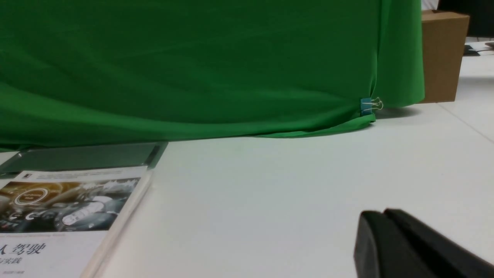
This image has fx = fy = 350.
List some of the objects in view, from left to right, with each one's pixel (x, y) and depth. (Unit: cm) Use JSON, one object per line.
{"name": "book", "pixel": [66, 224], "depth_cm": 40.4}
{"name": "green cloth", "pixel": [73, 72], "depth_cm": 63.5}
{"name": "blue binder clip", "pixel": [367, 105], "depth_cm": 61.1}
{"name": "cardboard box", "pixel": [444, 33], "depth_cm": 62.5}

